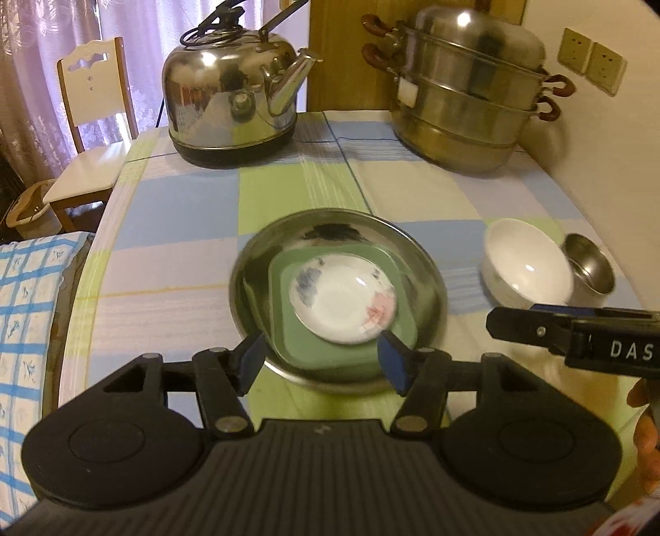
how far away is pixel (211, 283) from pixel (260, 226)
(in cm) 9.9 centimetres
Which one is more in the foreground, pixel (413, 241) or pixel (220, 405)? Pixel (220, 405)
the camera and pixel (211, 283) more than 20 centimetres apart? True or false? True
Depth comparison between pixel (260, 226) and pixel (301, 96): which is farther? Pixel (301, 96)
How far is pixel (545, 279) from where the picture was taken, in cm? 29.9 centimetres
